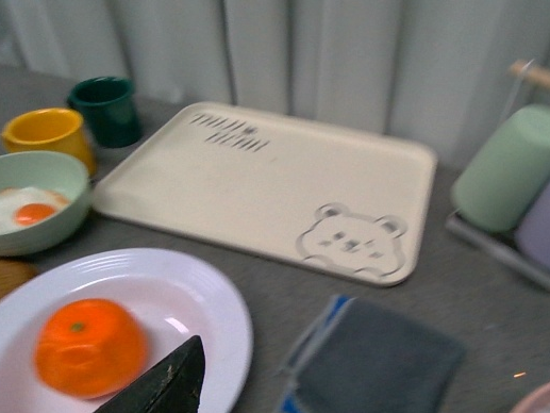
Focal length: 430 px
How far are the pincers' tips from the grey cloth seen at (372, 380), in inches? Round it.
10 inches.
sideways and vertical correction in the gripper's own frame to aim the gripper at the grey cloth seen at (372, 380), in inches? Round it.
1 inch to the right, 8 inches down.
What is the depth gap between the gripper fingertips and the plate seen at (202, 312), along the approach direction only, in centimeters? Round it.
23 centimeters.
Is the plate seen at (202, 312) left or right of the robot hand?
Left.
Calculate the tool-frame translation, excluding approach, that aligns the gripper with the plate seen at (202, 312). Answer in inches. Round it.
Move the gripper 5 inches left and 7 inches down.
